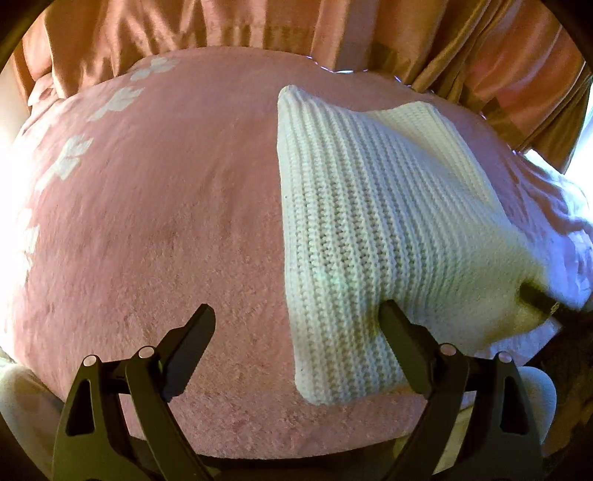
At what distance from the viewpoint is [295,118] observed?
15.0 centimetres

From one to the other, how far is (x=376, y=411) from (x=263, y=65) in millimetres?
521

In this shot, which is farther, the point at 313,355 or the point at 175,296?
the point at 175,296

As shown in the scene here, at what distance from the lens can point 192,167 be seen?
202 millimetres

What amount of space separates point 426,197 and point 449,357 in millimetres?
101

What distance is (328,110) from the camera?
0.152 meters

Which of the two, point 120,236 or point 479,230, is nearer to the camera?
point 479,230

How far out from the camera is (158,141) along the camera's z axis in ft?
0.690

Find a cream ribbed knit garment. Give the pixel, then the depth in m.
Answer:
(374,229), 0.111 m

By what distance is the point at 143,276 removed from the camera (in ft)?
0.498

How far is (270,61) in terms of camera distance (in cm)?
34.6

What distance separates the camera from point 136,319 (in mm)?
138

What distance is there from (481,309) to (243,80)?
1.388ft

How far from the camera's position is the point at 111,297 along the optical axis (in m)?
0.138

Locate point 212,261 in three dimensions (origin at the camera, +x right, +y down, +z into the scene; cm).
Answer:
(-6.5, 1.5, 16.9)

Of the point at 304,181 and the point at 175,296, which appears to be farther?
the point at 175,296

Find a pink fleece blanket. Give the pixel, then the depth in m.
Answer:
(166, 221), 0.174 m

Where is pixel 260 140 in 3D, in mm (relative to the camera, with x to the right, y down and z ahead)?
(-39, -111, 232)

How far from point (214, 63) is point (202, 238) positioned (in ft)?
1.258
